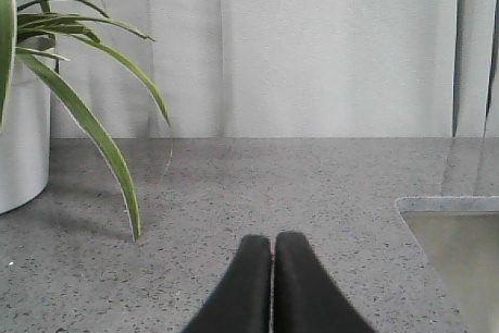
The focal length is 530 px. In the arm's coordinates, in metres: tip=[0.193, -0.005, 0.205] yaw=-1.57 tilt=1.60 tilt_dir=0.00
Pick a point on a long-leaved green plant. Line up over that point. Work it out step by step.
Long-leaved green plant: at (69, 16)
Where the gripper would land: below the picture
Gap right in the picture ≈ -0.173 m
Gap up in the picture ≈ 0.383 m
Picture right, in the arm's axes = (cos(yaw), sin(yaw)) = (cos(-1.57), sin(-1.57)) = (0.001, -1.000)
Picture up, in the arm's axes = (-sin(yaw), cos(yaw)) = (1.000, 0.001)
Move = gap right × picture right + gap up × picture up = -0.173 × (0.001, -1.000) + 0.383 × (1.000, 0.001) = (0.383, 0.173) m
Goal = tip + move = (0.193, -0.005) + (0.383, 0.173) = (0.576, 0.168) m
Distance to move = √(0.383² + 0.173²) = 0.420 m
Lined up before moving (within 0.02 m)? 0.420 ≥ 0.02, so no
